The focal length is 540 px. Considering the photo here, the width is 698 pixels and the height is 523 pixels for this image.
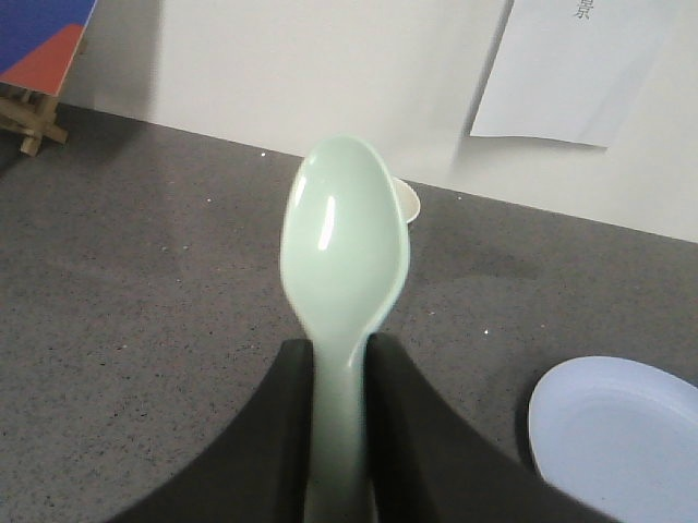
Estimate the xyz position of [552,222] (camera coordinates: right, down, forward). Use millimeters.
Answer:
(301, -23, 754)

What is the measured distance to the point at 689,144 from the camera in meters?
0.69

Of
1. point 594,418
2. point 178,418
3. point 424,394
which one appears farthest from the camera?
point 594,418

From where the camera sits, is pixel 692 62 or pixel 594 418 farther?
pixel 692 62

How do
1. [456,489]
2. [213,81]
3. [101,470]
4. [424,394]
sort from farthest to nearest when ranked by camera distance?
[213,81]
[101,470]
[424,394]
[456,489]

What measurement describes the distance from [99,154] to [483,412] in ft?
1.84

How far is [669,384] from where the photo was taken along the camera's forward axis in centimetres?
50.3

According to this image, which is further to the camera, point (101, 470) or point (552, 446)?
point (552, 446)

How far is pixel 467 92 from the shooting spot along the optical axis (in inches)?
27.46

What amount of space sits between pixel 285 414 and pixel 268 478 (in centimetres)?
1.7

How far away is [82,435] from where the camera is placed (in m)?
0.40

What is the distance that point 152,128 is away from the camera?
784 millimetres

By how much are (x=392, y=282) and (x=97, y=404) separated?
0.35 m

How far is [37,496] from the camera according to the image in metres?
0.36

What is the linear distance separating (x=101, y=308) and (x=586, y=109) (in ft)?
1.95

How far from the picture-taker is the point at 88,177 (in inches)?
26.00

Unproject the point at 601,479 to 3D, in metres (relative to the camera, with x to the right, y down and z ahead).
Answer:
(0.211, 0.192, 0.433)

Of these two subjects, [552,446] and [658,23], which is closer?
[552,446]

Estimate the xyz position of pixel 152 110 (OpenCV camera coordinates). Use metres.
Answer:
(-0.269, -0.188, 0.788)

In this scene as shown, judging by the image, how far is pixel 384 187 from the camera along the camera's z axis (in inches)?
6.87

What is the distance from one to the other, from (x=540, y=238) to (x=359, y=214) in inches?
24.02

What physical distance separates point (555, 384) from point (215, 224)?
15.48 inches

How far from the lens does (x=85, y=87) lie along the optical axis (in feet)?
2.56
